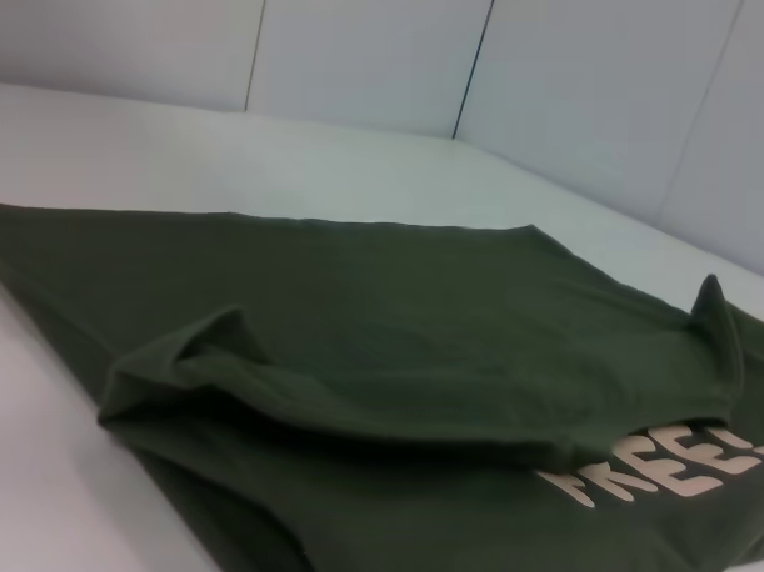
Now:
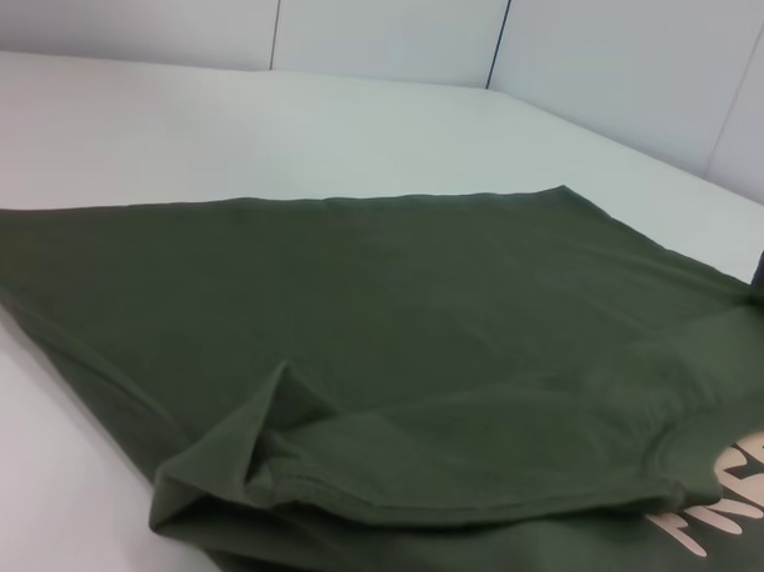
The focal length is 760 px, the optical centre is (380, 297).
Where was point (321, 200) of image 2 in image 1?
[298, 220]
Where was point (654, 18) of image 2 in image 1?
[610, 77]
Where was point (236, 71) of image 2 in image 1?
[214, 111]
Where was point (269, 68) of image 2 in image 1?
[243, 109]
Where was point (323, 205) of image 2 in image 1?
[297, 227]
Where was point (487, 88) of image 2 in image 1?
[453, 138]
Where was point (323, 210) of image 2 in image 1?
[297, 231]
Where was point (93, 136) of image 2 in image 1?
[75, 158]
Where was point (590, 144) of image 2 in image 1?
[551, 192]
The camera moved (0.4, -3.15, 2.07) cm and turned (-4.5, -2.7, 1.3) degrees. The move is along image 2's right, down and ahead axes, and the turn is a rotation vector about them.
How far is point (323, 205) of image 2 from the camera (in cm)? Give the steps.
Match in image 1: (297, 227)
Lens distortion: small
Corrected for the turn = (297, 227) rotated by (4.5, 2.7, -1.3) degrees = (330, 168)
Shift in y = 168 - 205 = -37 px
Pixels from centre = 168 - 297 = -129 px
Depth = (focal length · move down - pixels from centre · move ahead) / shift = (760 · (-3.15) - (-129) · 2.07) / (-37) = (-2394 - (-267.03)) / (-37) = -2126.97 / (-37) = 57.5 cm
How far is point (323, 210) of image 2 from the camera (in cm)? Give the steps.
Match in image 1: (297, 231)
Lens distortion: small
Corrected for the turn = (297, 231) rotated by (4.5, 2.7, -1.3) degrees = (330, 172)
Shift in y = 172 - 210 = -38 px
Pixels from centre = 172 - 297 = -125 px
Depth = (focal length · move down - pixels from centre · move ahead) / shift = (760 · (-3.15) - (-125) · 2.07) / (-38) = (-2394 - (-258.75)) / (-38) = -2135.25 / (-38) = 56.2 cm
